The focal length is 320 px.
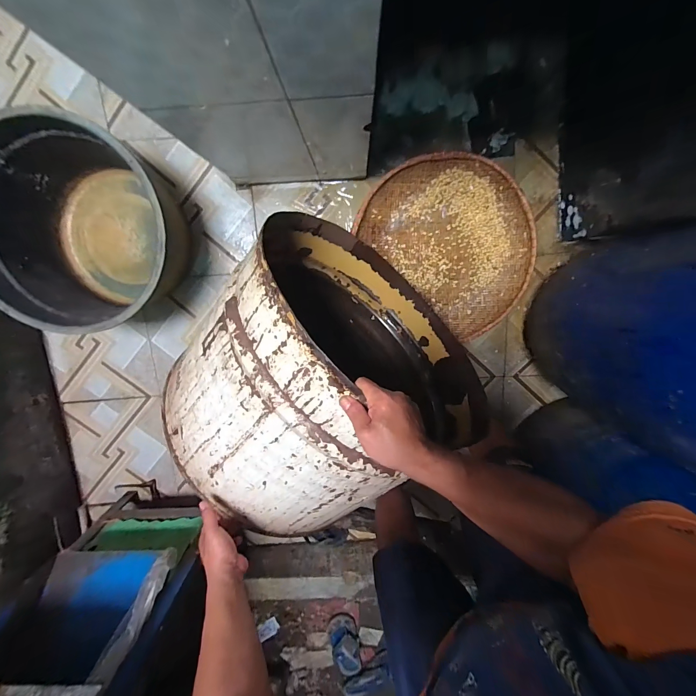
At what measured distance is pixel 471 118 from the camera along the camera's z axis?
3.087 feet

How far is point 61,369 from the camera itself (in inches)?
43.51

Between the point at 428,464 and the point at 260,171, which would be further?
the point at 260,171

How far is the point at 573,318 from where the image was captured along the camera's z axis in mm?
732

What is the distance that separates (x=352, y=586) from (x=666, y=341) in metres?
1.159

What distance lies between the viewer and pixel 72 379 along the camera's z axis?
1110 mm

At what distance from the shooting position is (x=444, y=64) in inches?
34.68

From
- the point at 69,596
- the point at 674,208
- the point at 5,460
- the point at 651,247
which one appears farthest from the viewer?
the point at 5,460

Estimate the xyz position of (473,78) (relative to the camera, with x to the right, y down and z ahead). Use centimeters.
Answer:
(34.6, -74.4, 89.2)

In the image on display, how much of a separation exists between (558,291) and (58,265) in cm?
138.9

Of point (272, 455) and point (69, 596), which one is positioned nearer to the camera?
point (272, 455)

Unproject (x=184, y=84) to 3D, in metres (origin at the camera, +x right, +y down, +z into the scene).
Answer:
(-0.236, -0.379, 0.464)

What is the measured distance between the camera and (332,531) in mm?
1196

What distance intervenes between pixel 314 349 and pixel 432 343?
56.8 cm

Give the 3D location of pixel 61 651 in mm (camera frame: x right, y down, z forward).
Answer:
(-658, 697, 742)

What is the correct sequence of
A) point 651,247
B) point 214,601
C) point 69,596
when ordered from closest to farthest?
point 214,601
point 651,247
point 69,596

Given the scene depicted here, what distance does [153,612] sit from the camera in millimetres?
704

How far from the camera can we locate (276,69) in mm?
443

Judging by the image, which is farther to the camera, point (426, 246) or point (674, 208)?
point (426, 246)

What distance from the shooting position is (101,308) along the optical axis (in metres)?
1.003

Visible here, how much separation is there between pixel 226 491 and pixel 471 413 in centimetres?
51.8

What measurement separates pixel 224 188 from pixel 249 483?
88.2 cm

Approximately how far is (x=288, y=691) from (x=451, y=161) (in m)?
1.919
